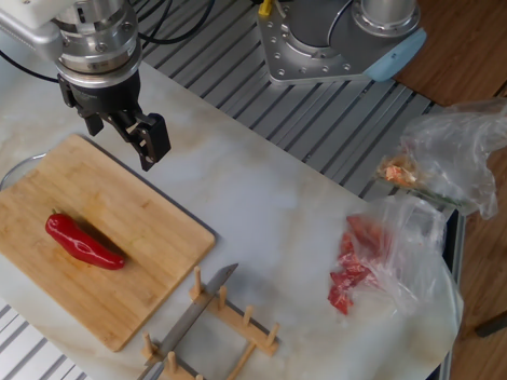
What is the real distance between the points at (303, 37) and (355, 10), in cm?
14.8
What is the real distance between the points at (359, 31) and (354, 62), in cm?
7.2
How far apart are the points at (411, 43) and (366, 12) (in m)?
0.10
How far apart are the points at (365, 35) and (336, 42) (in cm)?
8.1
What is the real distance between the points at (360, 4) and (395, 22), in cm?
6.7
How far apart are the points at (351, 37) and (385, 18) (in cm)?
8.7
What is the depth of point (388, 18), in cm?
80.4
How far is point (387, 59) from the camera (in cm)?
85.5
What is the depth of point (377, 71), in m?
0.88
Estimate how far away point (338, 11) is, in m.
0.90
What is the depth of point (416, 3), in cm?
78.3
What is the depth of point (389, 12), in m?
0.79
